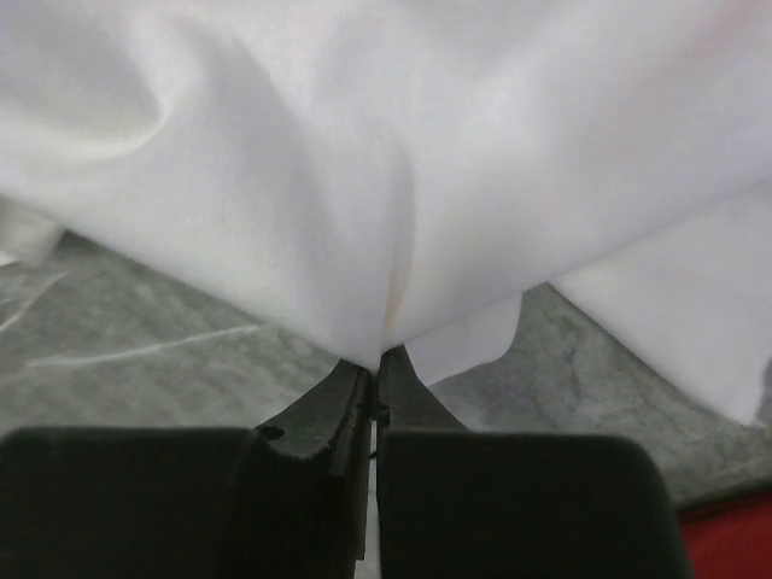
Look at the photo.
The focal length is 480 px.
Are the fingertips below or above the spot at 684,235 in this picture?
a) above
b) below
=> b
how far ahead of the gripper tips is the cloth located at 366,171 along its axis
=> 1.7 cm
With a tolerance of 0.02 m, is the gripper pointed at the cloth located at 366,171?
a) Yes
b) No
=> b
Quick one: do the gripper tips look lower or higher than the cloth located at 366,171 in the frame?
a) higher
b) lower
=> b
